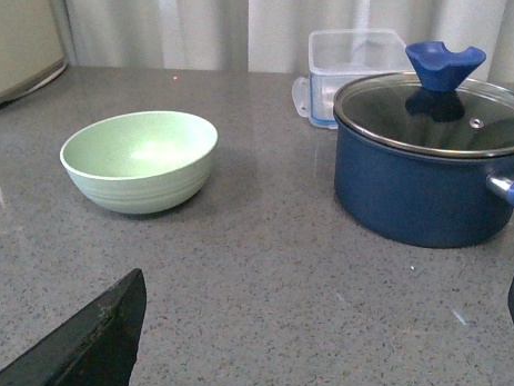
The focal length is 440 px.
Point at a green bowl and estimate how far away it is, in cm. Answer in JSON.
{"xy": [140, 162], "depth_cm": 43.2}
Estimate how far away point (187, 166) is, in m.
0.35
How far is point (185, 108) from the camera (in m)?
0.60
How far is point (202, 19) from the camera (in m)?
0.70
